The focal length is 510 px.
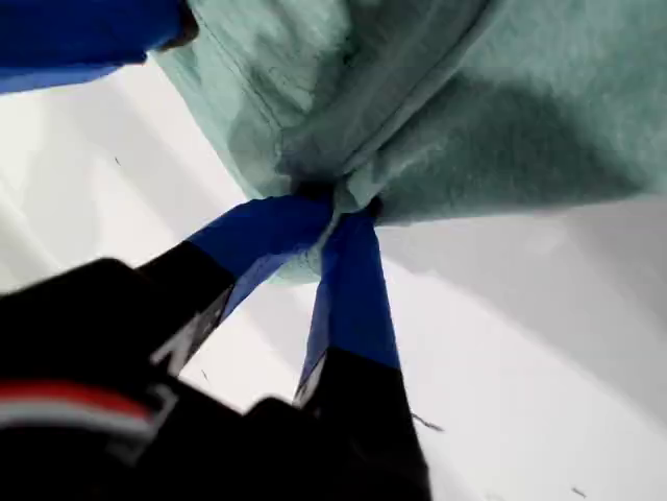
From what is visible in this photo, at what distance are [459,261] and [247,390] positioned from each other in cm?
17.0

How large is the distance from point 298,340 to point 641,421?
0.426 feet

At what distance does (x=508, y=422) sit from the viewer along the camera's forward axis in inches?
7.26

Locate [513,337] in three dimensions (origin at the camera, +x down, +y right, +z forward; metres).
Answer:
(0.027, 0.057, 0.160)

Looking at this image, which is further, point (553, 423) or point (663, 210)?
point (553, 423)

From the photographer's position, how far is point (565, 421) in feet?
0.556

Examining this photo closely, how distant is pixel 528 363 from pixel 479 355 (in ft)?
0.051

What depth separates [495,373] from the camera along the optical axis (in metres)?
0.173

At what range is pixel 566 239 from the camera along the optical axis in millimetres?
132

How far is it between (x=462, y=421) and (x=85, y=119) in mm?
194

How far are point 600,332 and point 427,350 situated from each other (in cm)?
5.9

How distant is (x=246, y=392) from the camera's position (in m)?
0.284

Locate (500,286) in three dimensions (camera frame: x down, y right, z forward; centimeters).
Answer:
(1.0, 5.0, 15.1)

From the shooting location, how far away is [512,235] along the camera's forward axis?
0.139 metres

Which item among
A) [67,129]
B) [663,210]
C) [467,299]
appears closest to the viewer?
[663,210]

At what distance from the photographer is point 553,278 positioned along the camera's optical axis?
0.460ft

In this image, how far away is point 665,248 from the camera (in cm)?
12.0

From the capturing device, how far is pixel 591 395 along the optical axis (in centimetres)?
15.8

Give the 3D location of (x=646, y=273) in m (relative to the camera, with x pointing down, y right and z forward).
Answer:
(0.006, 0.077, 0.126)

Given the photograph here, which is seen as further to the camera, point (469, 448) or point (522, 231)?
point (469, 448)

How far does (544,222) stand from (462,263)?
2.9 cm

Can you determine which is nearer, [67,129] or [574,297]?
[574,297]

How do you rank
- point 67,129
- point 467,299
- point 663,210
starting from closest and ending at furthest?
point 663,210, point 467,299, point 67,129
